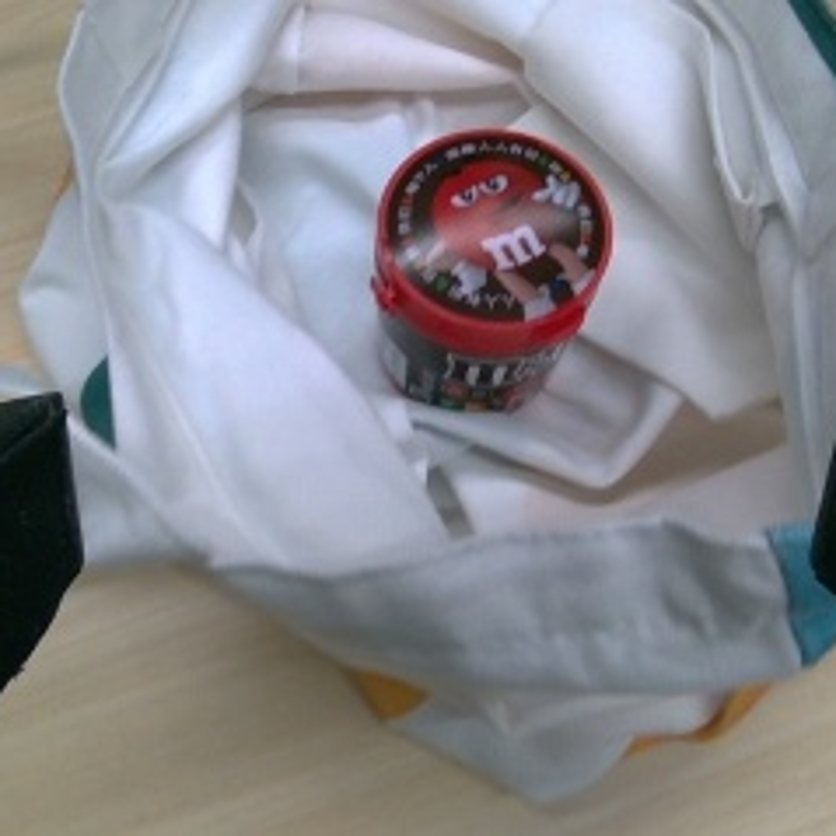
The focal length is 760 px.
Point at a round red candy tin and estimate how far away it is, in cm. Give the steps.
Position in the image: (491, 218)
Opposite edges: (476, 406), (502, 131)
Span in pixels = √((502 − 476)² + (406 − 131)²) = 276 px
Physical span ≈ 7.9 cm
Distance = focal length × physical span / span in pixels = 760 × 7.9 / 276 = 21.8 cm
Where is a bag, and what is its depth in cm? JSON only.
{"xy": [536, 561], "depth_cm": 15.1}
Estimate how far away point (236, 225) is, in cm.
27.8
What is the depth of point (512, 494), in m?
0.232
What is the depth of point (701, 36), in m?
0.278
